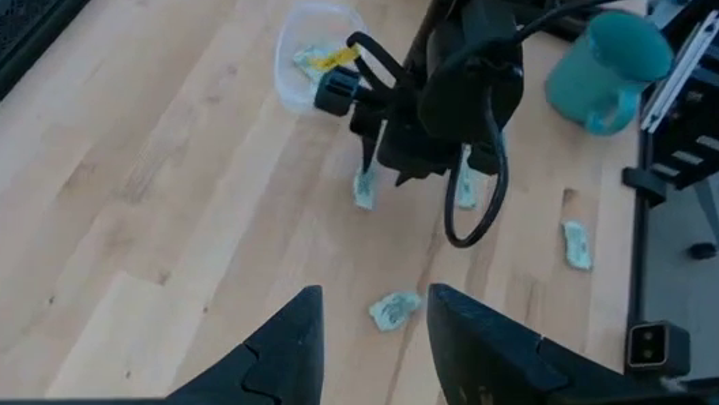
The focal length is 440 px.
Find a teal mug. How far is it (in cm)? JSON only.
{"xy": [617, 60], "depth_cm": 53.6}
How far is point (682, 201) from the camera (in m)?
1.585
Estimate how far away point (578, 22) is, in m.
0.633
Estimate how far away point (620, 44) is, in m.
0.535
